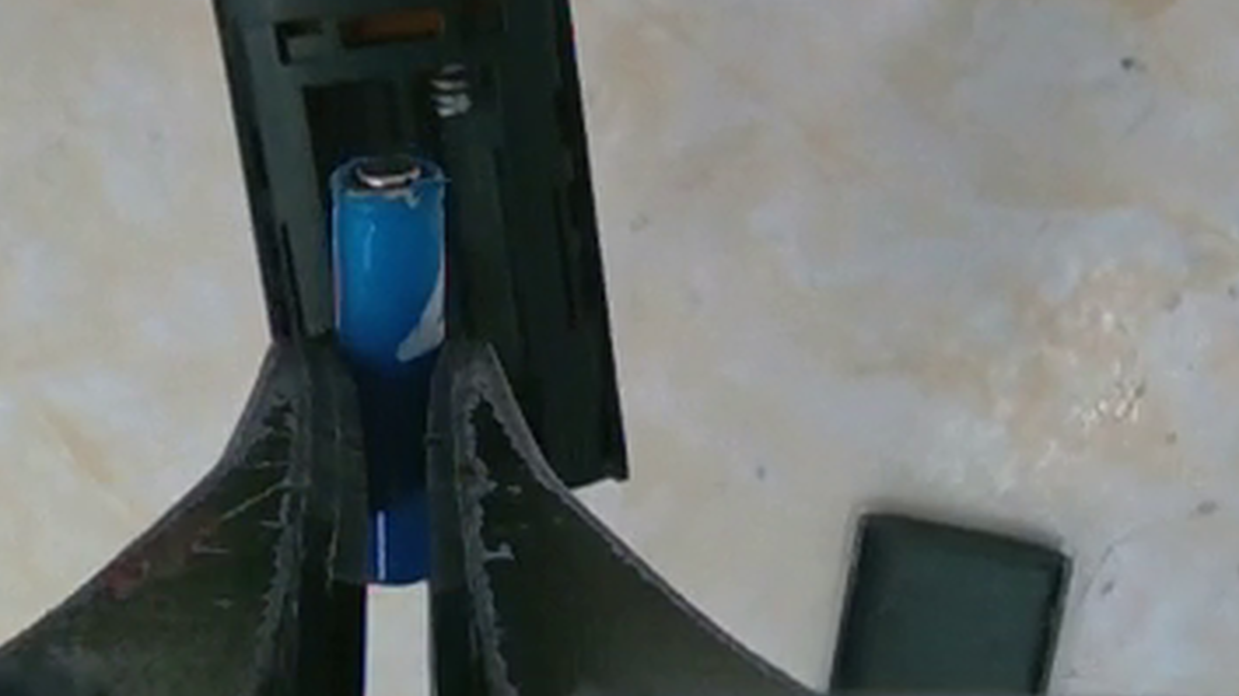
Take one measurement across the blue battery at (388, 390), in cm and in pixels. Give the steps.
True size ≈ 3.9 cm
Edges: (388, 159), (388, 582)
Size in the image = 582 − 159 = 423 px
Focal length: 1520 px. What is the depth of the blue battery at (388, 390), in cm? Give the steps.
Distance = focal length × true size / size in the image = 1520 × 3.9 / 423 = 14.0 cm
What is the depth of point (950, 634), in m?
0.29
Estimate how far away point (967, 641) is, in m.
0.29
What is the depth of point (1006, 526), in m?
0.29
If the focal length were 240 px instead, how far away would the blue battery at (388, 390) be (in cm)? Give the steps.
Distance = focal length × true size / size in the image = 240 × 3.9 / 423 = 2.2 cm
